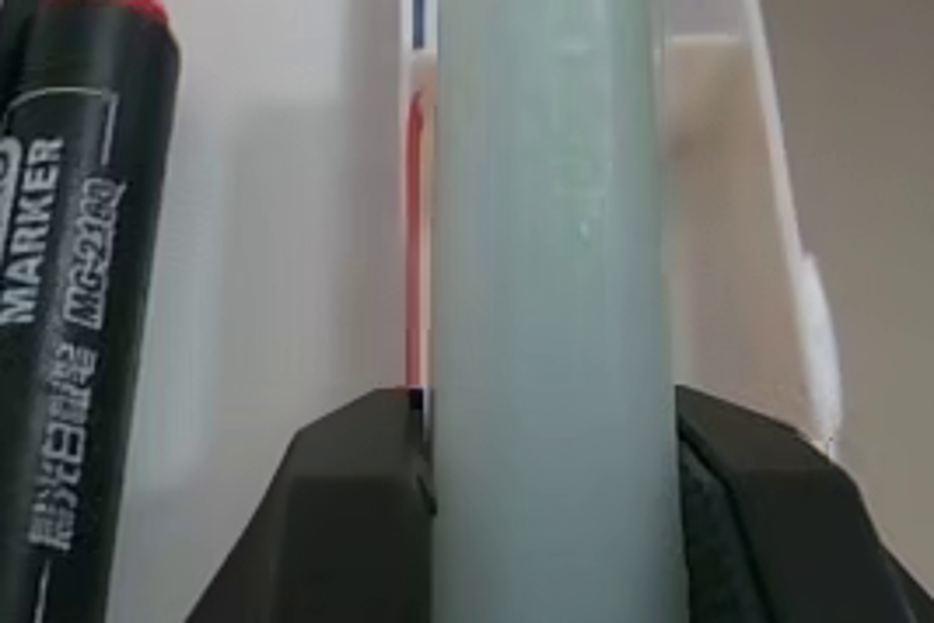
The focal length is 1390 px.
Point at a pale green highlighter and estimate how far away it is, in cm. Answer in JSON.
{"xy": [547, 295], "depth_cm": 8.7}
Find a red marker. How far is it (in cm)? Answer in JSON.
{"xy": [36, 505], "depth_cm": 12.1}
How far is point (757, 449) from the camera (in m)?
0.085
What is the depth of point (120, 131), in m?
0.144
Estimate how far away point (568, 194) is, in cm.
9.1
